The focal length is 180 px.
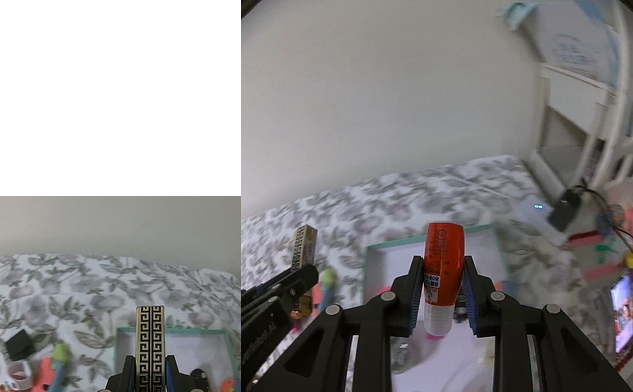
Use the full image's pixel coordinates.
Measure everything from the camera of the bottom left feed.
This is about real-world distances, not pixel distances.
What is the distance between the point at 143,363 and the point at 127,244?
0.404 meters

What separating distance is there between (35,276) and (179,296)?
0.360 m

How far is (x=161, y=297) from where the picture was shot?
1.295 ft

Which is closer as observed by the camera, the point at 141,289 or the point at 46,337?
the point at 46,337

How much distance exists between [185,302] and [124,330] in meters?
0.174

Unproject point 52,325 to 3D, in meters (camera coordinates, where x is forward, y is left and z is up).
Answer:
(0.326, 0.135, -0.059)

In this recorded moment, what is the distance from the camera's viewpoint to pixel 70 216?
0.412 m

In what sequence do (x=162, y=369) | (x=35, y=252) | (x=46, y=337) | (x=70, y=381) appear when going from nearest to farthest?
1. (x=162, y=369)
2. (x=70, y=381)
3. (x=46, y=337)
4. (x=35, y=252)

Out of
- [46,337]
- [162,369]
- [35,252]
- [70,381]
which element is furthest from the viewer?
[35,252]

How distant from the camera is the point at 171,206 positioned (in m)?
0.387

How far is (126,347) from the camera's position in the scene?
30.6 centimetres

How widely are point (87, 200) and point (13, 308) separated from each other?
300 millimetres

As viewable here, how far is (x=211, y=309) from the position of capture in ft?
1.269

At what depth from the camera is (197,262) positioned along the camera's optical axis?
49.5 centimetres

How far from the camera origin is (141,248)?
47.6 cm

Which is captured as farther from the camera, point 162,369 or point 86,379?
point 86,379

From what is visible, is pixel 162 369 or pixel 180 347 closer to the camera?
pixel 162 369

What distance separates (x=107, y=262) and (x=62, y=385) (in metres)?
0.317

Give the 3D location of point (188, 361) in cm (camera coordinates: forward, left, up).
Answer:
(29.4, -12.6, -12.5)

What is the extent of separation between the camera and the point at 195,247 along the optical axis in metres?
0.460

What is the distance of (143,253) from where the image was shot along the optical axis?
486mm

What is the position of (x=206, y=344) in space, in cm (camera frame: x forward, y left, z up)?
(31.9, -17.4, -10.2)

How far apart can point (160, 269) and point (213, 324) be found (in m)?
0.198
